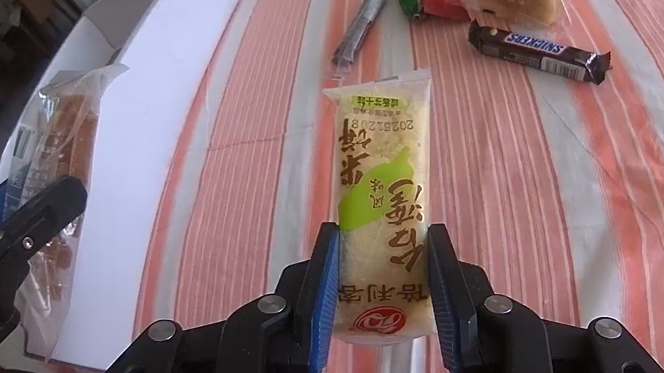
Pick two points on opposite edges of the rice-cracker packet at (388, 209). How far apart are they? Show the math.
Real size ≈ 2.9 cm
Edges: (335, 211), (426, 208)
Size in pixels = √((426 - 335)² + (211 - 208)²) = 91 px
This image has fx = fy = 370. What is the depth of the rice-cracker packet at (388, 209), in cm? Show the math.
Distance = focal length × real size / size in pixels = 370 × 2.9 / 91 = 11.8 cm
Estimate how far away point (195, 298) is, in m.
0.227
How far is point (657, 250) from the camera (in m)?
0.156
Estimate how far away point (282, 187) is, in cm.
25.8
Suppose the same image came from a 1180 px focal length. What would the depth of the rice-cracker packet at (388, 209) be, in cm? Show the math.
Distance = focal length × real size / size in pixels = 1180 × 2.9 / 91 = 37.6 cm
